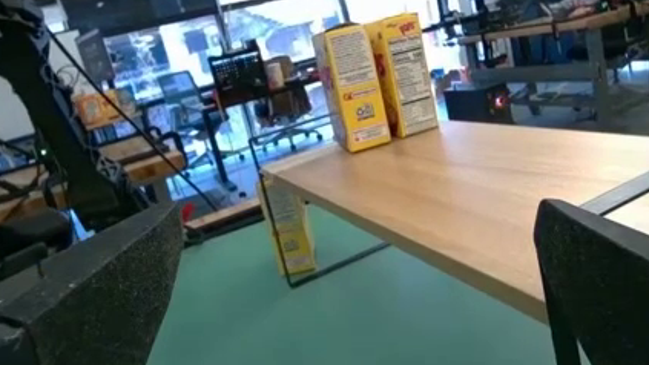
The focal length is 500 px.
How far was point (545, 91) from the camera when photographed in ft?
13.15

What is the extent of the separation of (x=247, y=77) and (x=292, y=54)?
57.7 cm

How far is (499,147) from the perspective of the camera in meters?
0.41

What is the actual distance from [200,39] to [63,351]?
5.08m

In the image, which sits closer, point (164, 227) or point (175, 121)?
point (164, 227)

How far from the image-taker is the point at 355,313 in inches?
20.15

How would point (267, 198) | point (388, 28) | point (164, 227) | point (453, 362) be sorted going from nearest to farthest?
1. point (164, 227)
2. point (453, 362)
3. point (388, 28)
4. point (267, 198)

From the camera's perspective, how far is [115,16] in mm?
4608

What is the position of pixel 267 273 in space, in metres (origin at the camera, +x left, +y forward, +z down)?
(0.072, 0.646, 0.115)

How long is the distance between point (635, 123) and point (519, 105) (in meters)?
0.86

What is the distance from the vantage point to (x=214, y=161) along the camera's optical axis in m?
4.94

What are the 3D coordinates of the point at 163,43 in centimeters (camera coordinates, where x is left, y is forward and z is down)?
(155.8, 473.7, -134.5)

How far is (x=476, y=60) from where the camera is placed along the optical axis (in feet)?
15.10

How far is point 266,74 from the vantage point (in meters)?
4.67

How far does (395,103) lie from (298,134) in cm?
438.5

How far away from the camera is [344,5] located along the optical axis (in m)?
4.95

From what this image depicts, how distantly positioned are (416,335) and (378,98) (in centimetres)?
22.6

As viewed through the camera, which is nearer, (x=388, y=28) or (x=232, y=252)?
(x=388, y=28)

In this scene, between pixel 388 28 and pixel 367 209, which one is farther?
pixel 388 28

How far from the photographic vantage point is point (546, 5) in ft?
11.51

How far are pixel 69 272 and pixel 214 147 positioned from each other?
16.101ft

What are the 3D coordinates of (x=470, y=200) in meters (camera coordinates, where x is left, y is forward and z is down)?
(-0.093, 0.320, 0.011)

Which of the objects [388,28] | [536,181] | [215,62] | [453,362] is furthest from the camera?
[215,62]
